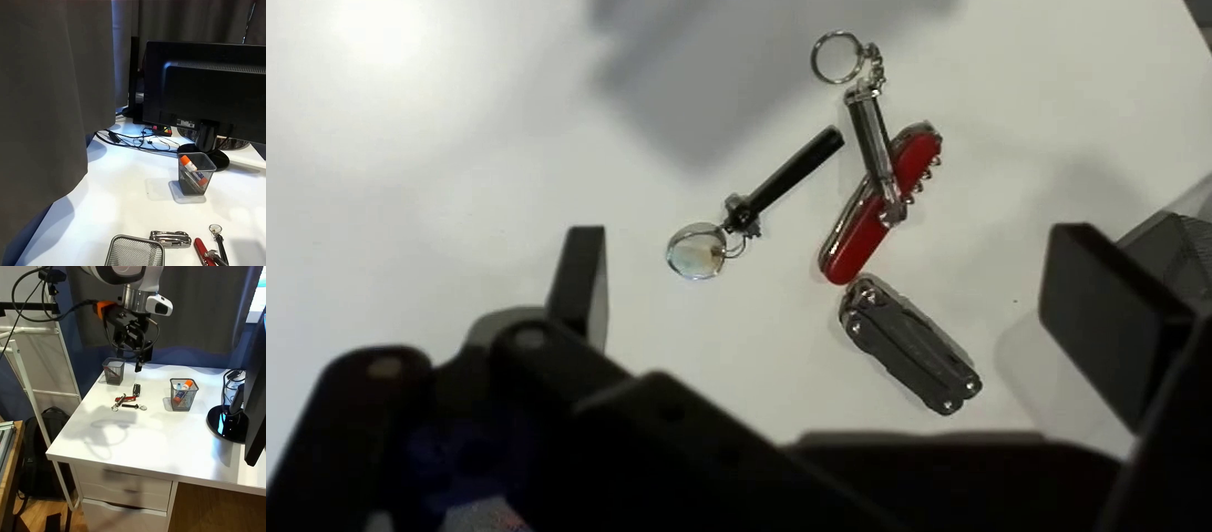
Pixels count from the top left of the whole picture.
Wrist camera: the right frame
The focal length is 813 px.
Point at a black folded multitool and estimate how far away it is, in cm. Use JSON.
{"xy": [909, 345], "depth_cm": 43.0}
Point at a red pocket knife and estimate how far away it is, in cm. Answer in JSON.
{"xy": [859, 244], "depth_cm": 41.9}
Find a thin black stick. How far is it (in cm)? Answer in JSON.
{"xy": [795, 176], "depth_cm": 41.1}
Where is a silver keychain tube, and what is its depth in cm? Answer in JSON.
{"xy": [872, 139], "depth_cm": 40.3}
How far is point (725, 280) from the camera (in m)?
0.426
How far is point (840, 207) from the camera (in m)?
0.426
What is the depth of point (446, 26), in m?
0.366
